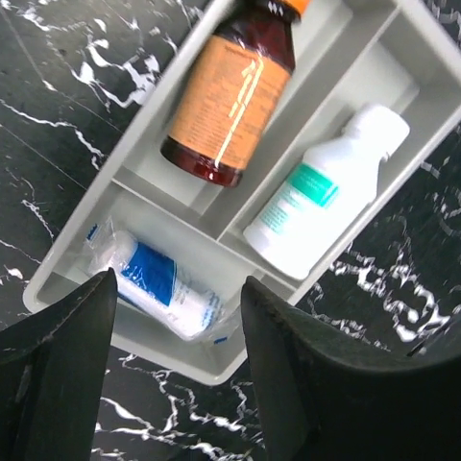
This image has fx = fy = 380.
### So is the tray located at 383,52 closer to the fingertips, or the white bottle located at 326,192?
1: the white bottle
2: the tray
1: the white bottle

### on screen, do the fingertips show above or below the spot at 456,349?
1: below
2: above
2: above

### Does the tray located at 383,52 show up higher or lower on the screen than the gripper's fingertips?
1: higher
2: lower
1: higher

